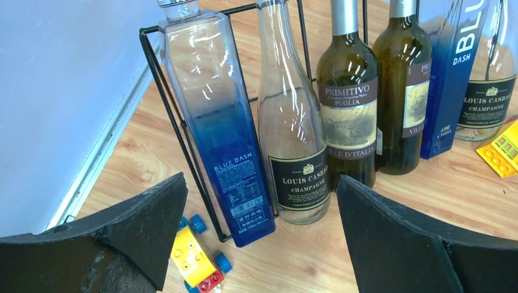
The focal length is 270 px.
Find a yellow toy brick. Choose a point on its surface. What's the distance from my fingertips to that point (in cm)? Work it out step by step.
Where the fingertips would meet: at (261, 179), depth ≈ 14.9 cm
Yellow toy brick: at (191, 259), depth ≈ 29.5 cm
Ahead = object depth - fingertip depth = 29.5 - 14.9 = 14.6 cm
Right of the fingertips ≈ -8.0 cm
Down from the fingertips ≈ 10.6 cm
Straight-line distance = √(ahead² + right² + down²) = √(14.6² + (-8.0)² + 10.6²) = 19.7 cm
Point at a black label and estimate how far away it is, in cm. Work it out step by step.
Location: (301, 175)
Edges: (275, 185), (328, 176)
Span in pixels = √((328 - 275)² + (185 - 176)²) = 54 px
True span ≈ 6.8 cm
Distance = focal length · true span / span in pixels = 270 · 6.8 / 54 = 34.0 cm
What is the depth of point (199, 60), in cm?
22.0
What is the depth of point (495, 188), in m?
0.463
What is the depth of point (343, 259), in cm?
39.4
